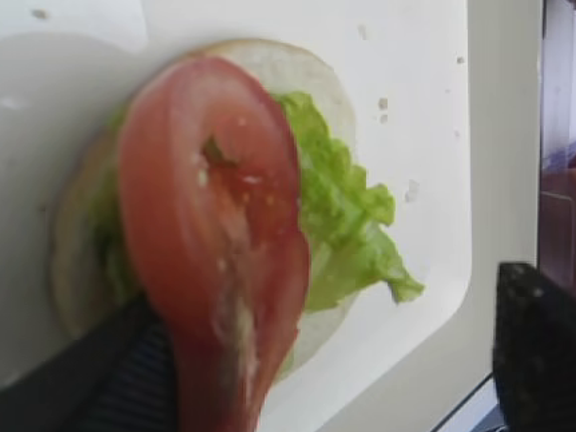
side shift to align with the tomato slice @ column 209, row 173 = Left: 0.023m
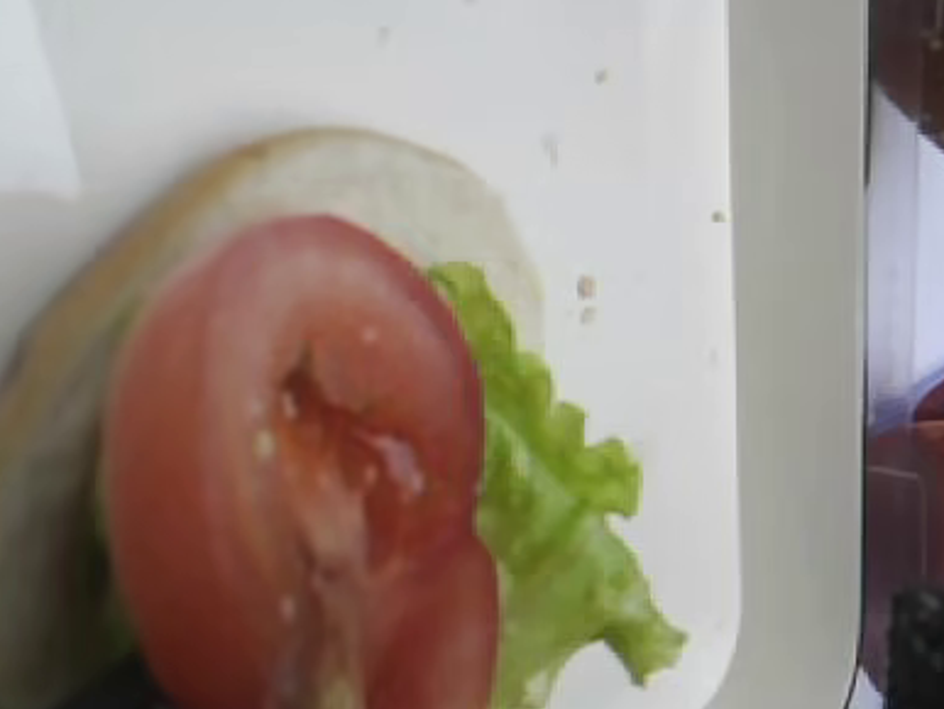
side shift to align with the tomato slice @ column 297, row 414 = Left: 0.025m
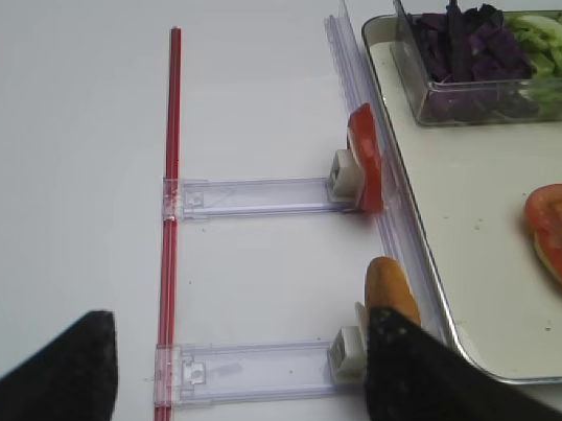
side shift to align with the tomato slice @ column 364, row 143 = Right: 0.091m
